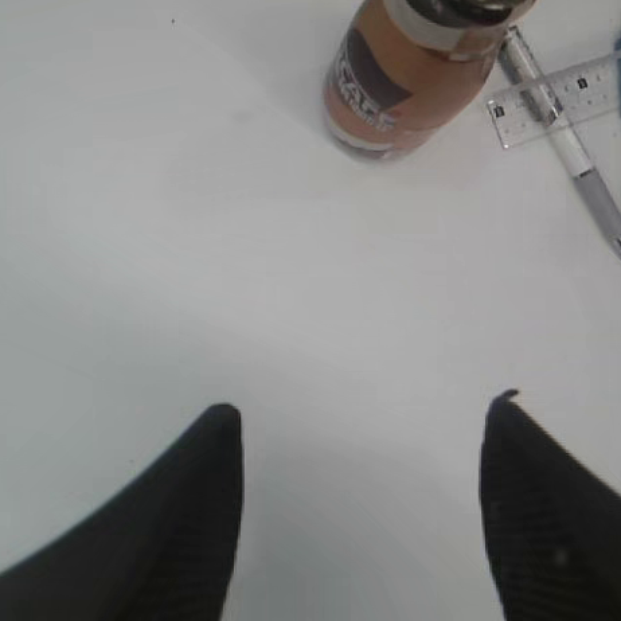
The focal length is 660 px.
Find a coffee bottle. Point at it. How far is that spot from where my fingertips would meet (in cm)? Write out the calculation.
Where the fingertips would meet: pixel (364, 450), depth ≈ 12.0 cm
Coffee bottle: pixel (421, 46), depth ≈ 22.5 cm
Forward = object depth − fingertip depth = 22.5 − 12.0 = 10.5 cm
Right of the fingertips ≈ 2.1 cm
Down from the fingertips ≈ -11.0 cm
Total distance = √(forward² + right² + down²) = √(10.5² + 2.1² + (-11.0)²) = 15.4 cm
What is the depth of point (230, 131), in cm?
31.7
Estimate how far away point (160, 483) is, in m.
0.089
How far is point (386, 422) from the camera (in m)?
0.325
